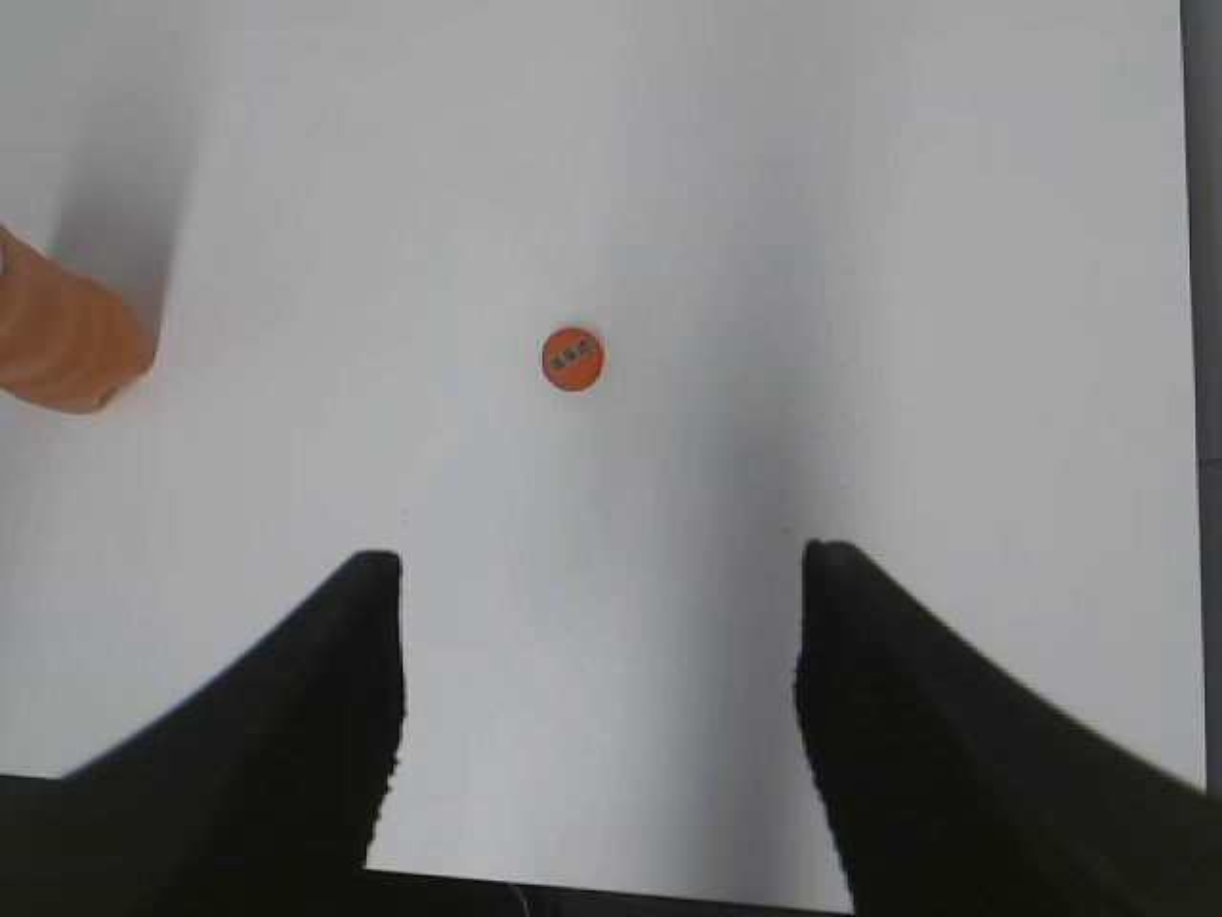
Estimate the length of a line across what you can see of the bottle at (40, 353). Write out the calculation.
Real span: about 5.5 cm
Edge pixels: (17, 394), (85, 279)
Apparent span = sqrt((85 - 17)^2 + (394 - 279)^2) = 134 px
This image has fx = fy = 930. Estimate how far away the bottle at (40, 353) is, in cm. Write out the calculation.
Distance = focal length * real span / apparent span = 930 * 5.5 / 134 = 38.2 cm
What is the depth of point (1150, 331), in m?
0.456
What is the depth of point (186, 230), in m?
0.461
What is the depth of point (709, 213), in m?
0.465
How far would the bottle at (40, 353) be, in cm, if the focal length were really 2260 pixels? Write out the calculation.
Distance = focal length * real span / apparent span = 2260 * 5.5 / 134 = 92.8 cm
